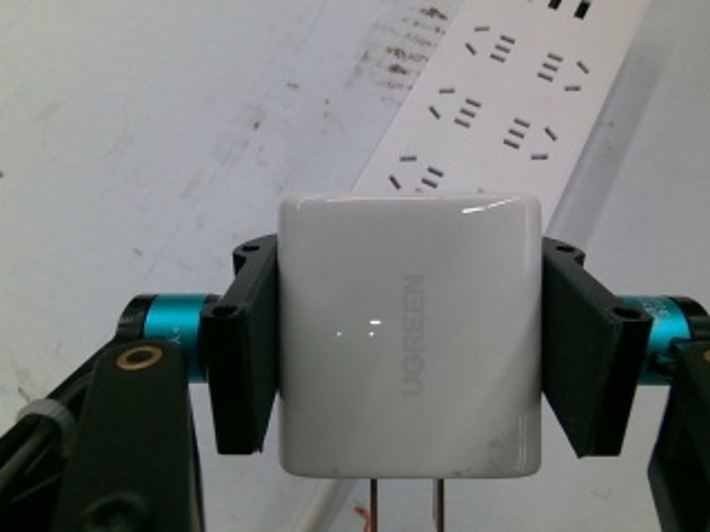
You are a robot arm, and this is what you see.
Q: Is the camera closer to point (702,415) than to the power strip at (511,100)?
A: yes
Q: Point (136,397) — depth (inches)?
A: approximately 2.5 inches
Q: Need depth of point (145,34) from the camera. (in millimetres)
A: approximately 296 millimetres
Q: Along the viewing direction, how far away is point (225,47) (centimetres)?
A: approximately 28.9 centimetres
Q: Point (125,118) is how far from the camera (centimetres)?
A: approximately 27.9 centimetres
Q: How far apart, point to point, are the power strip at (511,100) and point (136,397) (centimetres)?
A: approximately 22.1 centimetres
